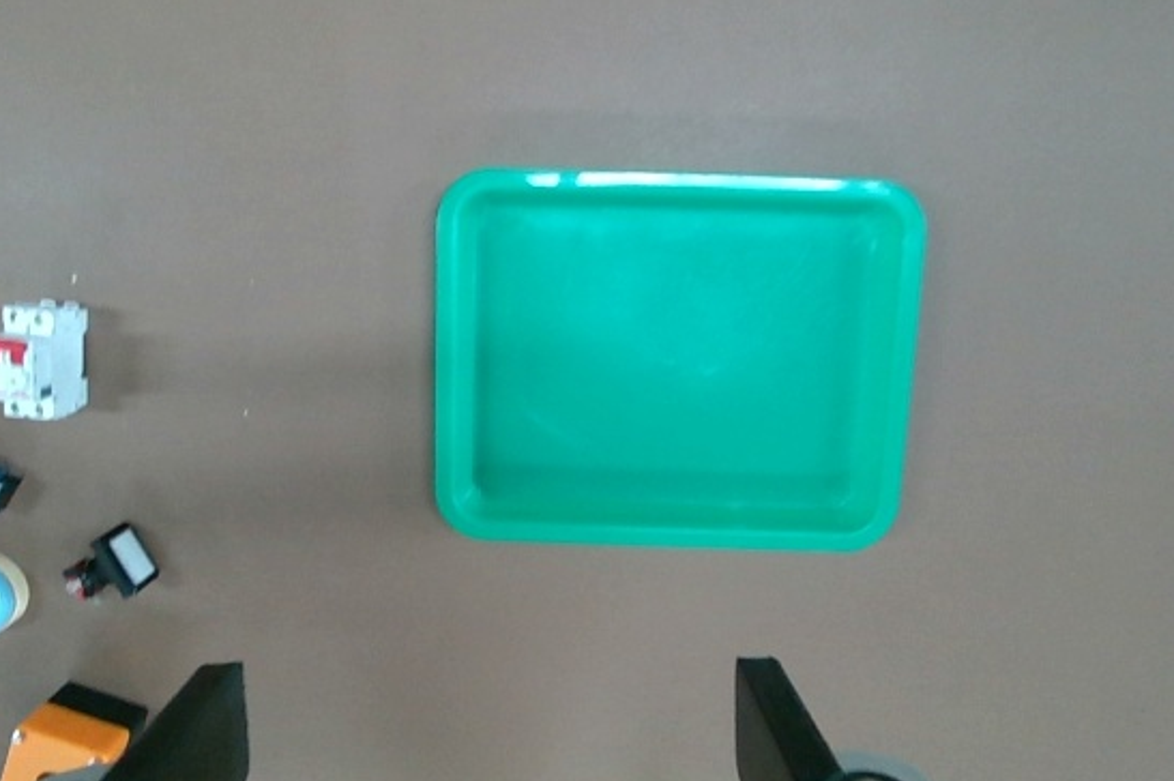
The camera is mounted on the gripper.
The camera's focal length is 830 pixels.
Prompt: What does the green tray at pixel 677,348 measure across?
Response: 33.3 centimeters.

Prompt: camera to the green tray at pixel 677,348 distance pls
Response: 60.5 centimeters.

